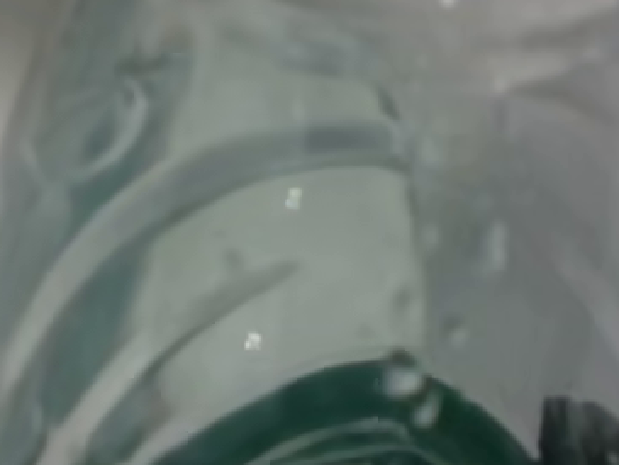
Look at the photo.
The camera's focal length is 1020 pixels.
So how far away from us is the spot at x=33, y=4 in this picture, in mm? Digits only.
193
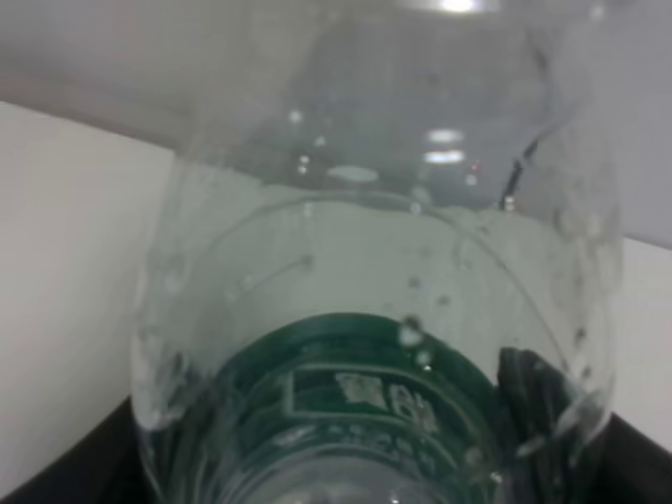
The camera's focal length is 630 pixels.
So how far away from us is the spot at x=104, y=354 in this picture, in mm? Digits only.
222
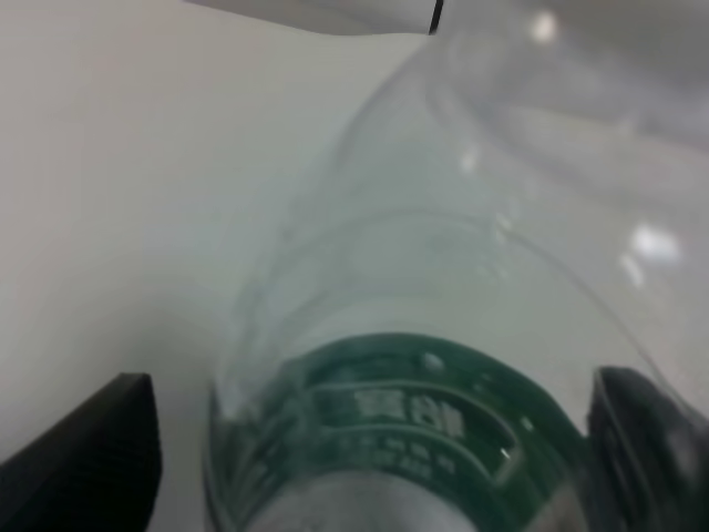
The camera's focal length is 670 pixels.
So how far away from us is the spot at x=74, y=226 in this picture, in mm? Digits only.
230
